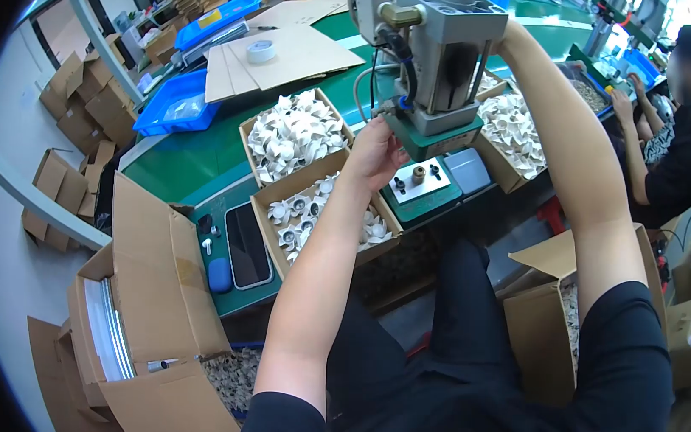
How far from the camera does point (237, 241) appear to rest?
47.4 centimetres

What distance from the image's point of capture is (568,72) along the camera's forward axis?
567 mm

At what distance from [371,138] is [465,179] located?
216 millimetres

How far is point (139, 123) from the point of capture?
0.69 meters

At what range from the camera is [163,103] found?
2.559 ft

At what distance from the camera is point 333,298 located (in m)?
0.33

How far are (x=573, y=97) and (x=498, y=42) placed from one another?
10.7cm

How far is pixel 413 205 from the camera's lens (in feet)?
1.40

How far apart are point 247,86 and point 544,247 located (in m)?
0.83

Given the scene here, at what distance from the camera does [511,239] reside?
42.53 inches

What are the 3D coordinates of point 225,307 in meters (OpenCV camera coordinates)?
(-0.232, 0.173, 0.440)

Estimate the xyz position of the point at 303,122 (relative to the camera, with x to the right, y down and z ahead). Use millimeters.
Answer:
(-81, -172, 459)

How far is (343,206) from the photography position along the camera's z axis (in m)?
0.35

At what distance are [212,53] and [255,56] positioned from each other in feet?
0.79

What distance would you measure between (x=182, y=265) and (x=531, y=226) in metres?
1.44

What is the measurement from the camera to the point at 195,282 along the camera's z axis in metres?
0.39

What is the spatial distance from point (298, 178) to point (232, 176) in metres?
0.17

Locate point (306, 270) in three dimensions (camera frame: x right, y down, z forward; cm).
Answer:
(-5.0, 6.8, 32.1)
